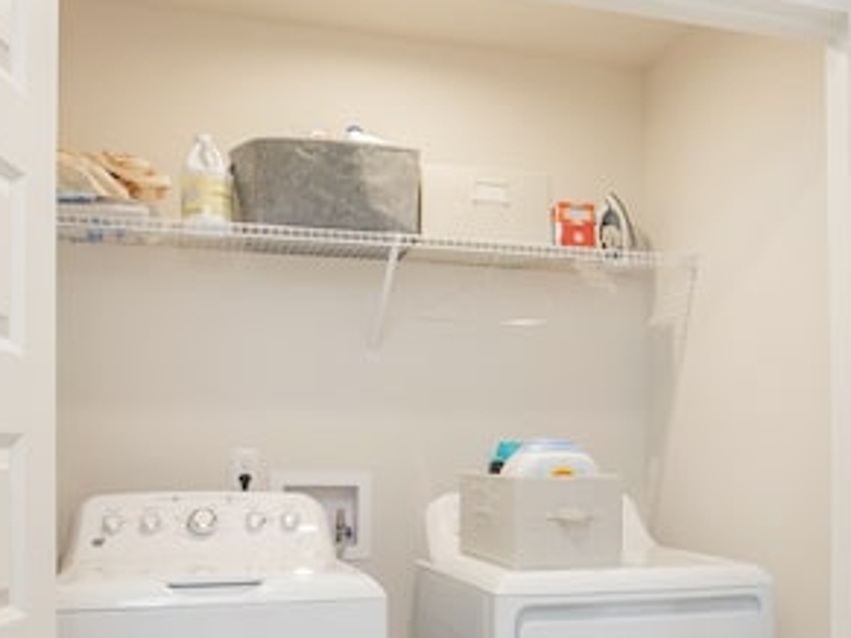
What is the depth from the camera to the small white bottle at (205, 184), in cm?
220.1
